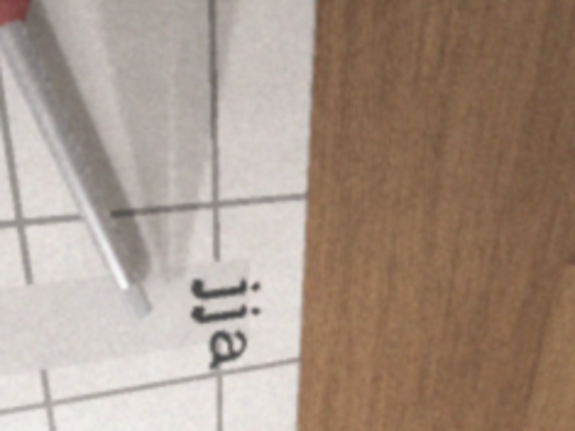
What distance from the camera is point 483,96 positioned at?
1264 millimetres

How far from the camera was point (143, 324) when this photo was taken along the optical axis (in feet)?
0.410

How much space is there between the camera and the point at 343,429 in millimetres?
1248

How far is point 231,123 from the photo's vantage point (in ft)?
0.427

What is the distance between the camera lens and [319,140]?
3.531ft

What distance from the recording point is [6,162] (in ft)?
0.336

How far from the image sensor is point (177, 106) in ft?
0.401

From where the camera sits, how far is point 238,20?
0.418ft

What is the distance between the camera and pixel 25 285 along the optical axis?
0.352 feet
